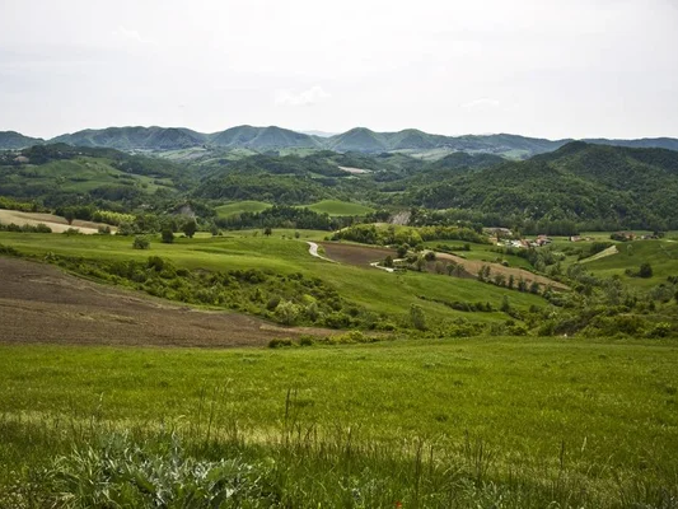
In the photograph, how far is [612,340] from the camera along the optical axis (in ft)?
137

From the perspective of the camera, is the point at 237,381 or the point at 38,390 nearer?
the point at 38,390

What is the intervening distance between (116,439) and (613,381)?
24.3 meters

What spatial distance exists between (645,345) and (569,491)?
37.3 metres

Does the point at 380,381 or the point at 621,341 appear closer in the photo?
the point at 380,381

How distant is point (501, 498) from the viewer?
19.0 feet

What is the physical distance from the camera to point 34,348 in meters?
31.6

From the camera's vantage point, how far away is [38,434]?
26.3 feet

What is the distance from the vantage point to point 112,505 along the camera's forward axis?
4.79 m

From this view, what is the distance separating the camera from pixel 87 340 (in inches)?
1454

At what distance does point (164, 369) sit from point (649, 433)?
20810mm

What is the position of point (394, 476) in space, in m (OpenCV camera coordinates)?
(0.85, 3.38, 7.05)

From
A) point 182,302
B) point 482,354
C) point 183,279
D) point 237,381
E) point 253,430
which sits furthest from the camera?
point 183,279

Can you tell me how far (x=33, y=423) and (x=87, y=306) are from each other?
46038mm

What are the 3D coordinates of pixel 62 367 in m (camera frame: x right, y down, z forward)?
(-14.39, 5.88, 23.60)

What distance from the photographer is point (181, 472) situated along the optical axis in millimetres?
5310

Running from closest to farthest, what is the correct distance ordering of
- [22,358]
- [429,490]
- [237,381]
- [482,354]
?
[429,490] < [237,381] < [22,358] < [482,354]

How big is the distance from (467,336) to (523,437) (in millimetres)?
38226

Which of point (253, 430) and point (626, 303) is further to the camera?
point (626, 303)

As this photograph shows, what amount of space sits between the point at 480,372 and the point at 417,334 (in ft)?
106

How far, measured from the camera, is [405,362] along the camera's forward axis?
28.0m

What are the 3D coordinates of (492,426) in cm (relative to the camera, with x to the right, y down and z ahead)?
(509, 572, 1542)

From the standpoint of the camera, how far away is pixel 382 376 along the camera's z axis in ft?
77.1
